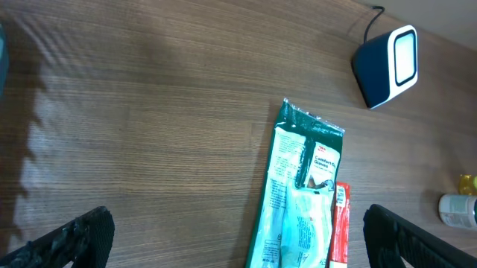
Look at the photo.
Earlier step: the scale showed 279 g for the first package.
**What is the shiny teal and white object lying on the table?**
It looks like a glossy plastic package with a label on it.

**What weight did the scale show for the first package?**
The scale showed 279 g.

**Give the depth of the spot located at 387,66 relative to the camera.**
around 39.4 centimeters

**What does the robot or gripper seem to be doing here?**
It seems to be reaching over a table, perhaps to pick up or handle one of the packaged items.

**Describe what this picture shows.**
A view from above a dark wooden table shows black gripper fingers at the bottom corners, a shiny teal and white package, a red packet beside it, a dark blue and white device with a cable, and part of a white container at the right edge.

